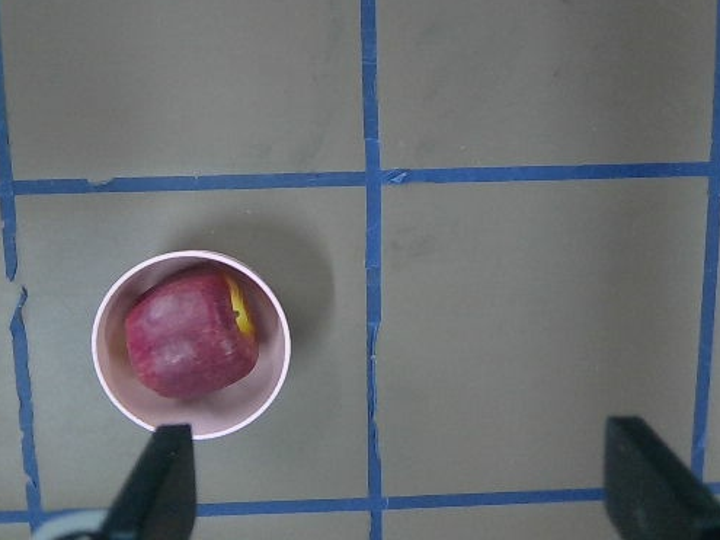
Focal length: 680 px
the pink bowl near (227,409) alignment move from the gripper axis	Left 0.089 meters, down 0.109 meters
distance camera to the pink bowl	0.433 meters
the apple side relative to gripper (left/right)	Left
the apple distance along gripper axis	0.232 meters
